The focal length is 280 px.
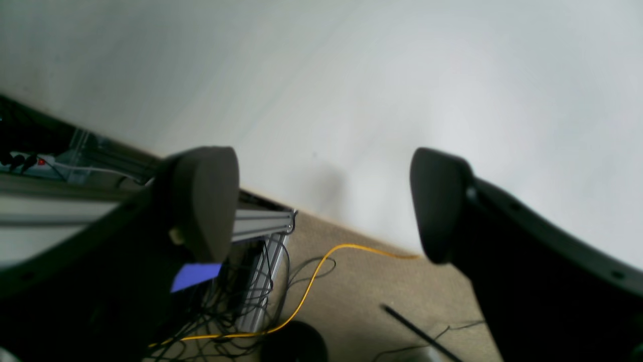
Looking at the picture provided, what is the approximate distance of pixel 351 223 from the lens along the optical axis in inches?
6.62

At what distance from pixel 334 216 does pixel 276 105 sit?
3.28 inches

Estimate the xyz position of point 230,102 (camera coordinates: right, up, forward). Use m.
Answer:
(-0.062, 0.054, 0.188)

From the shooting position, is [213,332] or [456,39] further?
[213,332]

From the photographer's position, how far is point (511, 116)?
176 millimetres

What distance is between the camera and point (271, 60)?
0.616 ft

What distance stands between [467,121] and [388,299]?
31.52 inches

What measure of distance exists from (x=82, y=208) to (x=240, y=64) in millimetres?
152

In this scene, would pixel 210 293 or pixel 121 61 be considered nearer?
pixel 121 61

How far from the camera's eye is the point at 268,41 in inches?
7.44

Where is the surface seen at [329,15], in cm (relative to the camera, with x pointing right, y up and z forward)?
(0.5, 11.3, 18.7)

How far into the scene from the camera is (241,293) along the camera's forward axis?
2.821ft

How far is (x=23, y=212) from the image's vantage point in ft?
0.529

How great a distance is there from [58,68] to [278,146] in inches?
6.96

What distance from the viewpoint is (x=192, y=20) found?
0.195m

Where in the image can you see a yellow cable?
(307,291)

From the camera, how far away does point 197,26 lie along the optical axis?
194 millimetres

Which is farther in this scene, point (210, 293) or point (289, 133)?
point (210, 293)
